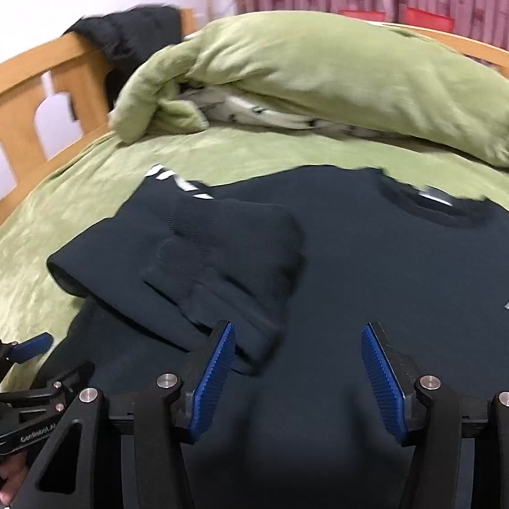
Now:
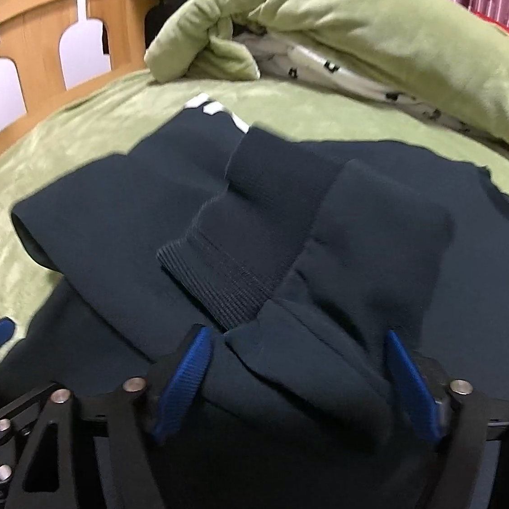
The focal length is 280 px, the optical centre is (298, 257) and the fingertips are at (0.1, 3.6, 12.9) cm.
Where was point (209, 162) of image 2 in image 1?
[165, 215]
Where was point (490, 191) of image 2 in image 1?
[381, 187]
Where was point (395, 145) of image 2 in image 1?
[307, 169]
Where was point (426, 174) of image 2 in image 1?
[327, 187]
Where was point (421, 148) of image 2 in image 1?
[328, 165]
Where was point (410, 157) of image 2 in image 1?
[317, 175]
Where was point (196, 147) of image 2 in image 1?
[159, 206]
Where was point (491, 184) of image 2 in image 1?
[386, 180]
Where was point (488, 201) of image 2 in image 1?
[380, 195]
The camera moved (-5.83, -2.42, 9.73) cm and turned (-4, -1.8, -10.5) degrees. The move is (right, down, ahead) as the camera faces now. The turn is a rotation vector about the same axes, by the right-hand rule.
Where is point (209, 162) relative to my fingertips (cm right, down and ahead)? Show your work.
Match in image 1: (165, 215)
Lens distortion: too large to triangulate
Depth by eye ~ 16.7 cm
Right of the camera ~ -5.7 cm
Down from the camera ~ -6.2 cm
Offset = (right, down, depth) - fingertips = (-5.7, -6.2, 16.7) - (0.1, 3.6, 12.9) = (-5.8, -9.8, 3.8) cm
Between the fingers? no
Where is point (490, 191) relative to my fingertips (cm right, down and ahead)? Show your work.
Match in image 1: (381, 187)
Lens distortion: too large to triangulate
Depth by eye ~ 22.3 cm
Right of the camera ~ 19.0 cm
Down from the camera ~ -6.5 cm
Offset = (right, down, depth) - fingertips = (19.0, -6.5, 22.3) - (0.1, 3.6, 12.9) = (18.9, -10.1, 9.4) cm
Between the fingers? no
